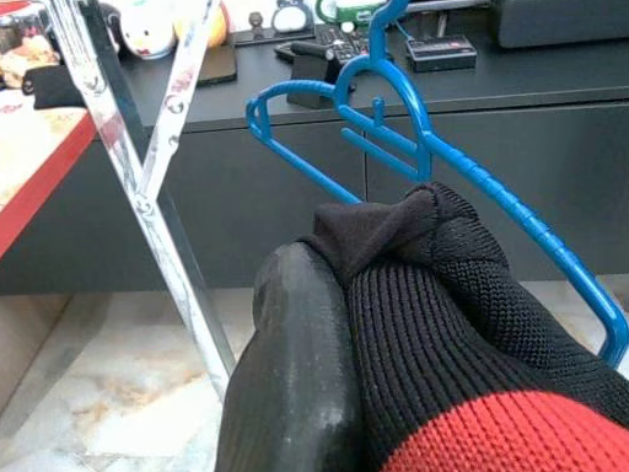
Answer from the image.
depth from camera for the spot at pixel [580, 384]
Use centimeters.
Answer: Its depth is about 6.8 centimeters.
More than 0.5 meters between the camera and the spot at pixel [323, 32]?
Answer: Yes.
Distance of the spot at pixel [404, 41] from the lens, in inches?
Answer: About 32.7 inches.
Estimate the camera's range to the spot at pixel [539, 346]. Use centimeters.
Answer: The camera is 6.9 centimeters from the spot at pixel [539, 346].
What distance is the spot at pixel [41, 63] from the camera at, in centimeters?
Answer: About 89.6 centimeters from the camera.
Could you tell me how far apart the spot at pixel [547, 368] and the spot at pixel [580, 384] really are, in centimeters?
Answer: It's about 0.5 centimeters.
